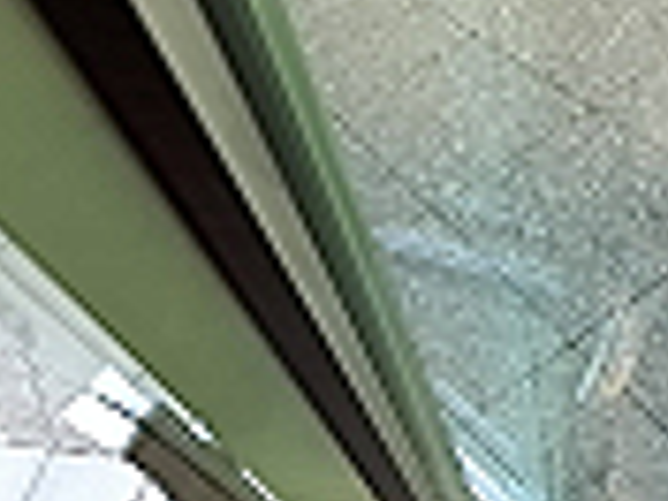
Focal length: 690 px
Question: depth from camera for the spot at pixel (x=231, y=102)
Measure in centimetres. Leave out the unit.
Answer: 17.5

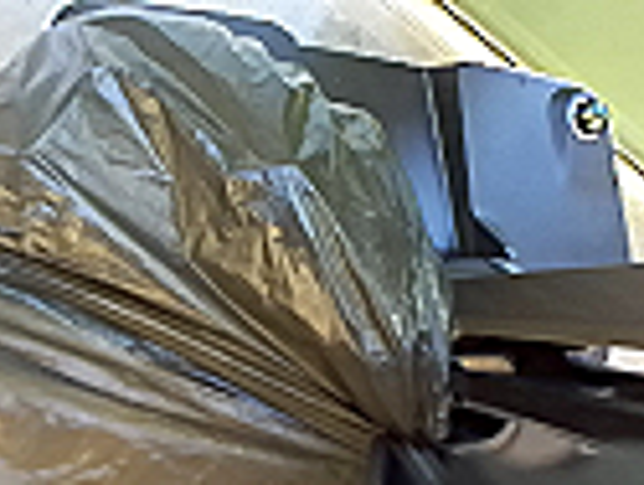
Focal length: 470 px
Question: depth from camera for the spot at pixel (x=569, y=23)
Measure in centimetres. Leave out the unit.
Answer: 96.1

